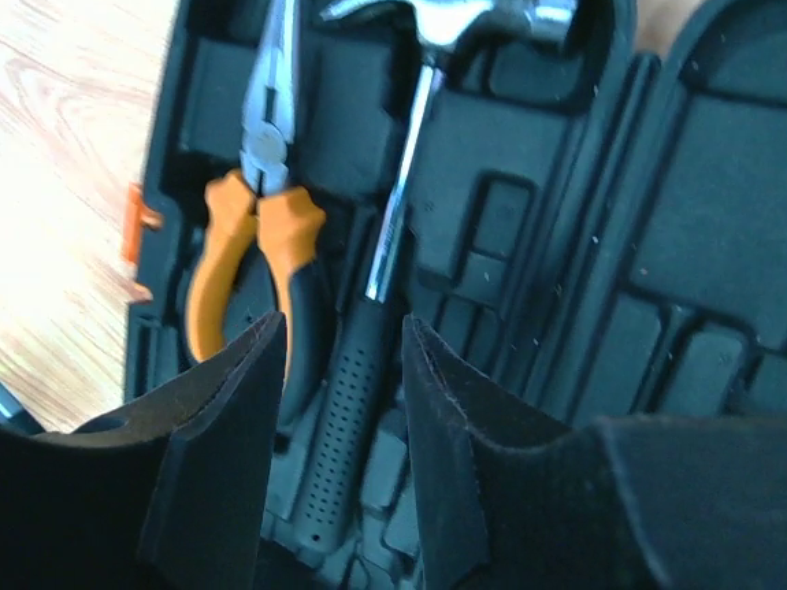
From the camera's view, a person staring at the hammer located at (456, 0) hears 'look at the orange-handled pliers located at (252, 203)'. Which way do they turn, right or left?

left

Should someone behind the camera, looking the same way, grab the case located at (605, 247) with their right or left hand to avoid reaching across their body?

right

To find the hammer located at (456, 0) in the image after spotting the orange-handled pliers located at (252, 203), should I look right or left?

right

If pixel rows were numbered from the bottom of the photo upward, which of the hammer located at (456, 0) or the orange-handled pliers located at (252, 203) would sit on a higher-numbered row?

the hammer

